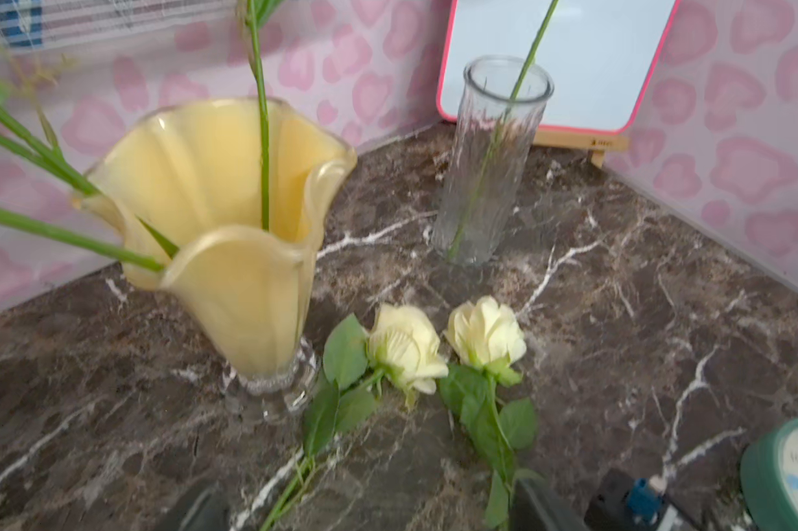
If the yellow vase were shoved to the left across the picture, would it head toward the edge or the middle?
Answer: the edge
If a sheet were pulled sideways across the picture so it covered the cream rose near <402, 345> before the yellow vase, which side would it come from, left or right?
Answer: right
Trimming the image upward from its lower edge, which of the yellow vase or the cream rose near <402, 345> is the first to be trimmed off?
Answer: the cream rose
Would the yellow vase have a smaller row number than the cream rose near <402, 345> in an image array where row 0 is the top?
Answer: yes
